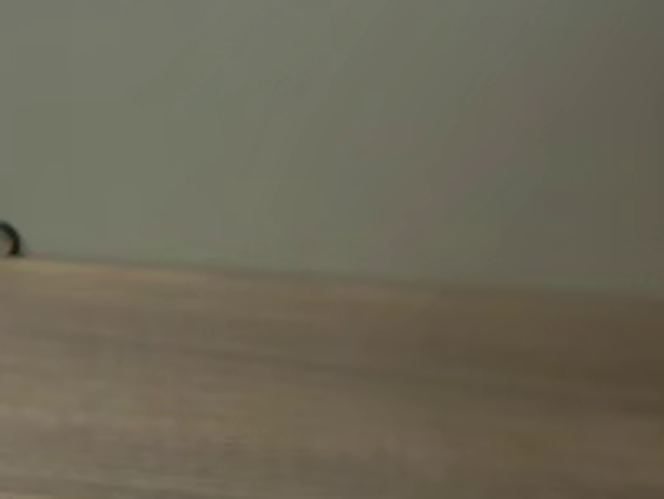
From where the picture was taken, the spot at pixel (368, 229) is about 63.3 cm away.
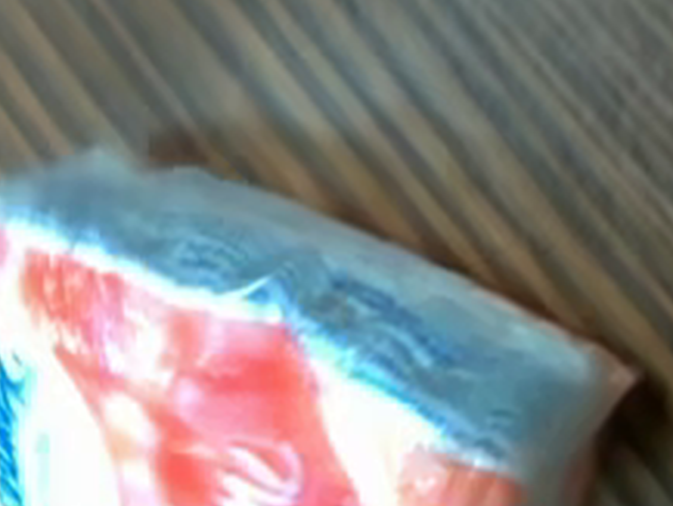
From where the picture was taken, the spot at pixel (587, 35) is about 9.1 cm away.
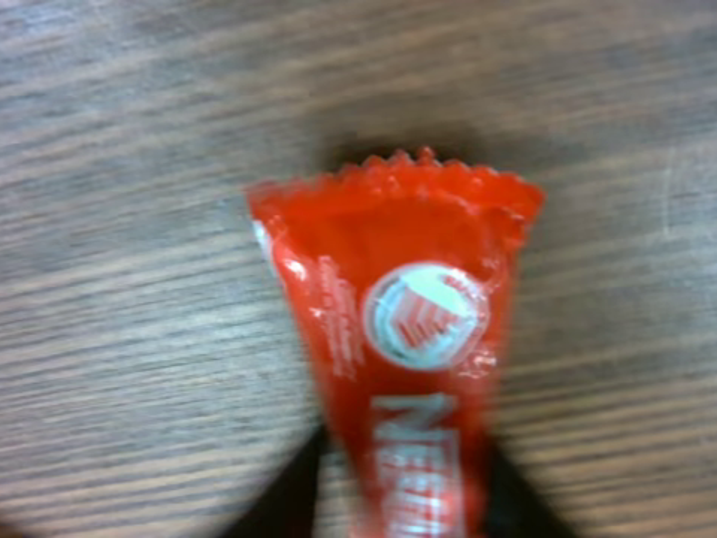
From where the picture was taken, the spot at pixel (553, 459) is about 9.6 cm away.
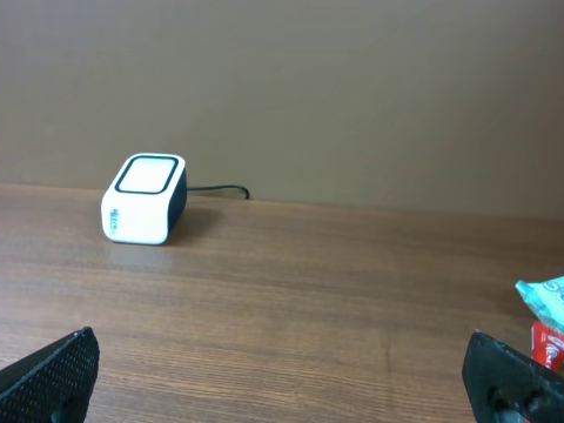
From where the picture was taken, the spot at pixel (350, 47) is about 52.7 cm away.
